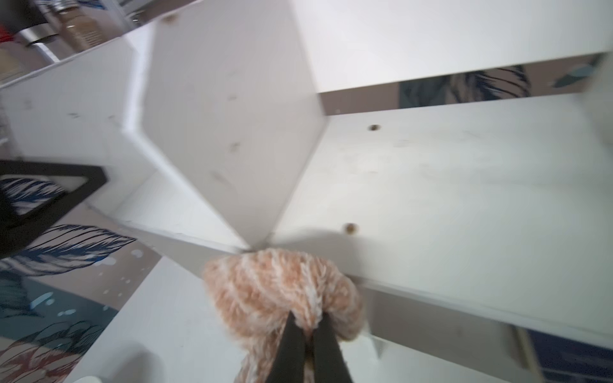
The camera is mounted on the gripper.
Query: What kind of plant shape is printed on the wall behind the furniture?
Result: Leaves
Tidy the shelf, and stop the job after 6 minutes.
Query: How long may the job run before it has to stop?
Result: 6 minutes
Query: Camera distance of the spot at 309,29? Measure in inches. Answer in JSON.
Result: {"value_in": 6.2}
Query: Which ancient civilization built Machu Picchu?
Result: The Inca civilization built Machu Picchu.
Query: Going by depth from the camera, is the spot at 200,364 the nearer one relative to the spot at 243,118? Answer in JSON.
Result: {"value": false}
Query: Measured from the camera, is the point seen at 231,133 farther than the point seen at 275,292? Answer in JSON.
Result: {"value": true}
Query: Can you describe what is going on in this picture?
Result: A dark gripper at the bottom holds a fluffy peach and white item in front of a white shelving unit. The wall behind has a printed design, and a few blurry containers stand at the top left. Something dark blue is partly visible at the bottom right.
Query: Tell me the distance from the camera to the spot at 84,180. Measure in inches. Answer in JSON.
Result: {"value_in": 7.0}
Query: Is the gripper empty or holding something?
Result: Holding something
